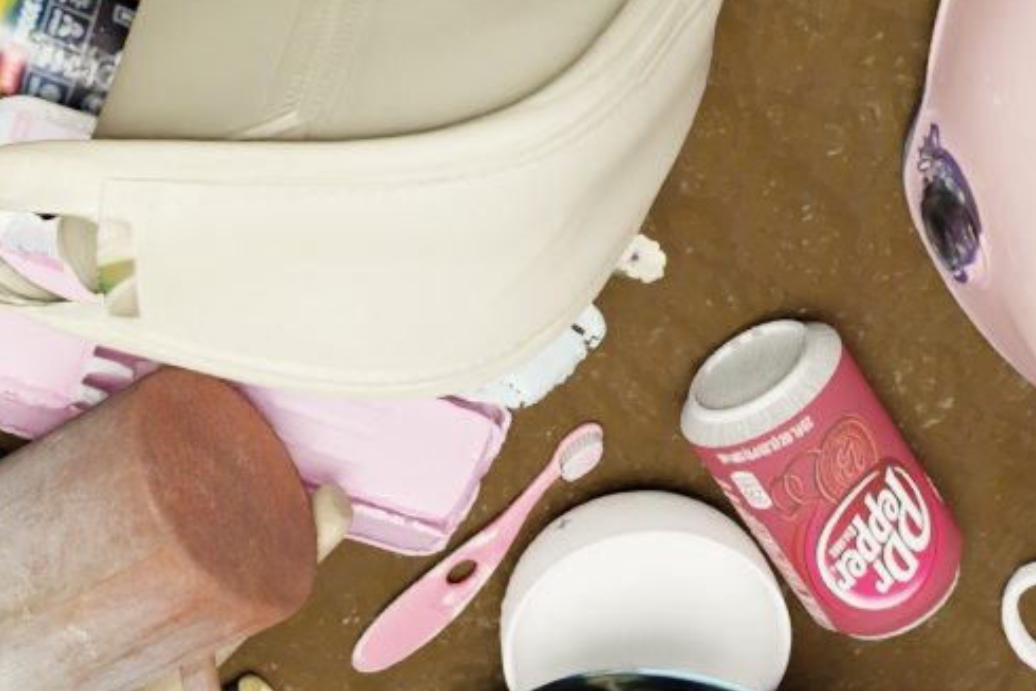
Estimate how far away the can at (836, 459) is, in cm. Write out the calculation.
Edges: (730, 338), (913, 629)
Physical size ≈ 12.4 cm
Apparent size = √((913 − 730)² + (629 − 338)²) = 344 px
Focal length ≈ 1940 px
Depth = focal length × physical size / apparent size = 1940 × 12.4 / 344 = 69.9 cm
